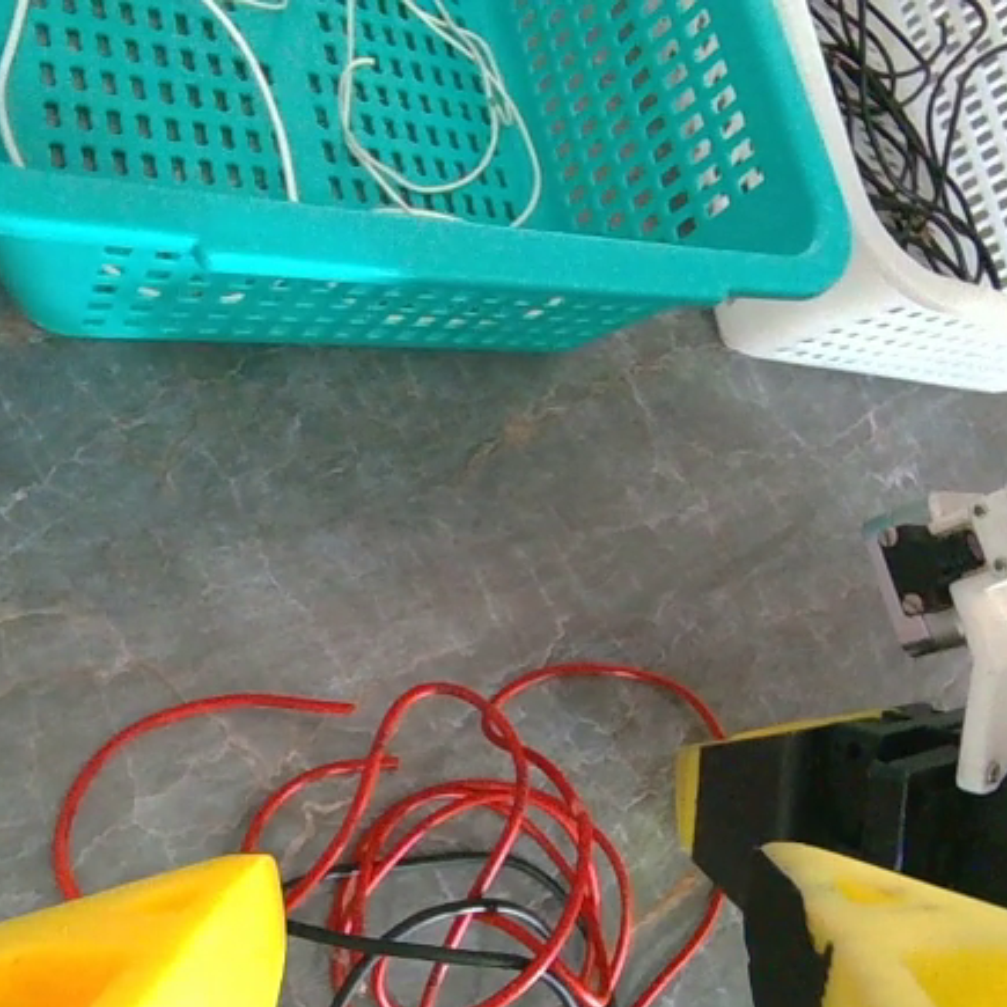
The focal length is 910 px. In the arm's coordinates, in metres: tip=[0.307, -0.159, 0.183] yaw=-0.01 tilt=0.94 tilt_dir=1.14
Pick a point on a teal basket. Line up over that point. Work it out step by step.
Teal basket: pixel (146, 221)
Spot straight below the gripper: (190, 908)
Gap right in the image ≈ -0.042 m
Gap up in the image ≈ 0.121 m
Image right, in the arm's axes = (cos(yaw), sin(yaw)) = (cos(-0.01), sin(-0.01)) = (1.000, -0.010)
Image up, in the arm's axes = (-sin(yaw), cos(yaw)) = (0.010, 1.000)
Move = gap right × image right + gap up × image up = -0.042 × (1.000, -0.010) + 0.121 × (0.010, 1.000) = (-0.041, 0.121) m
Target = tip + move = (0.307, -0.159) + (-0.041, 0.121) = (0.266, -0.038) m
Length of the move = √((-0.041)² + 0.121²) = 0.128 m
Lined up to begin with (within 0.02 m)? 0.128 ≥ 0.02, so no
